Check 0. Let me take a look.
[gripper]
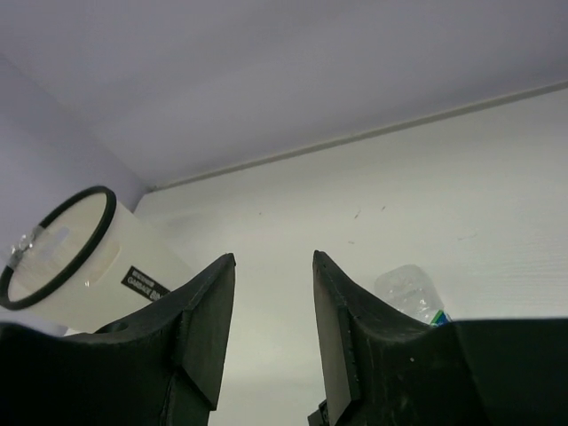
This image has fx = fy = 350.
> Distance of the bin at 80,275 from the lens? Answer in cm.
About 41 centimeters from the camera.
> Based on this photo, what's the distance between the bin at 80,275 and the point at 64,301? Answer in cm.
I'd say 4 centimeters.
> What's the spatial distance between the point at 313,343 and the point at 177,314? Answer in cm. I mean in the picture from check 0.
Straight line: 41 centimeters.
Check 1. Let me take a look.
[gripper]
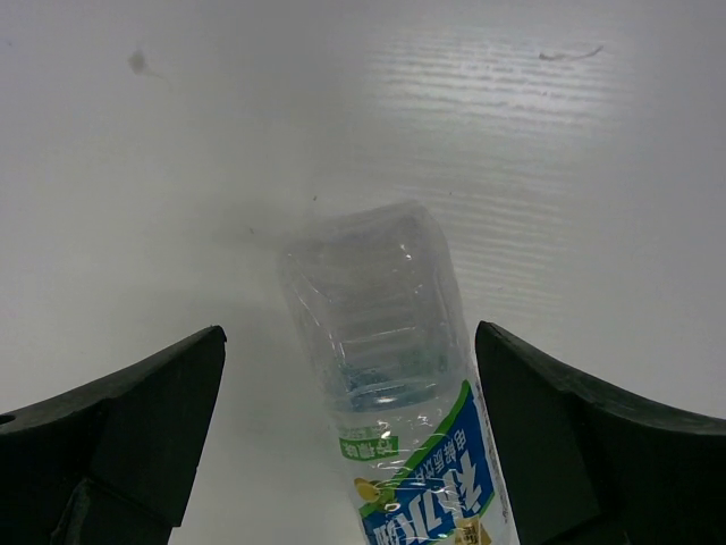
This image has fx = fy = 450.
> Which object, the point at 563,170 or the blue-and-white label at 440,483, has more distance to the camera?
It would be the point at 563,170.
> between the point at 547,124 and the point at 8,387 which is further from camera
Looks like the point at 8,387.
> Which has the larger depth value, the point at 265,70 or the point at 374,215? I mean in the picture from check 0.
It would be the point at 265,70.
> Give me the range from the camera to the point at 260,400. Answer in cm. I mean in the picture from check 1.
Estimated at 23 centimeters.
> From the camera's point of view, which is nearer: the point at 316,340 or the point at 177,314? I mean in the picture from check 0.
Should be the point at 177,314.
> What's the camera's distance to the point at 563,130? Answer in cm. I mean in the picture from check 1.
Estimated at 19 centimeters.
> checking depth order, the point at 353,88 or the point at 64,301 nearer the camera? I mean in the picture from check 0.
That's the point at 64,301.
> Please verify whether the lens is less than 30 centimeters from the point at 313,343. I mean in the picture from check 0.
no
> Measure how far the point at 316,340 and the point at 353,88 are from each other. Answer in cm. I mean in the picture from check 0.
Roughly 44 centimeters in a straight line.
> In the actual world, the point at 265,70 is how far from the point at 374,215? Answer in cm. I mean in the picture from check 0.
About 34 centimeters apart.
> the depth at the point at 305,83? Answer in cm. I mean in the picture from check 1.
19 centimeters, roughly.
